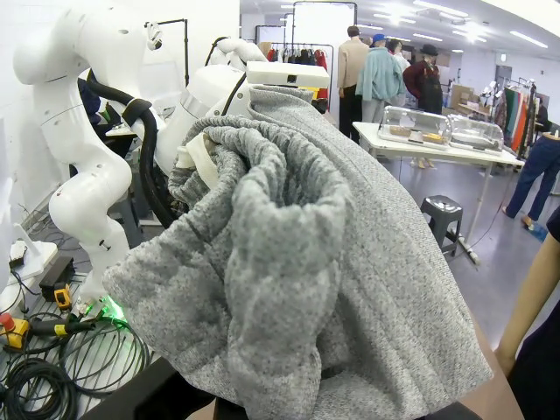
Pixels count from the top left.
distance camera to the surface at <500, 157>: 66.2 inches
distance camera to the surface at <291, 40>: 156.3 inches
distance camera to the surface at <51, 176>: 110.9 inches
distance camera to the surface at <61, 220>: 20.7 inches
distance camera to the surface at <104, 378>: 22.5 inches
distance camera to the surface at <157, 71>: 84.3 inches
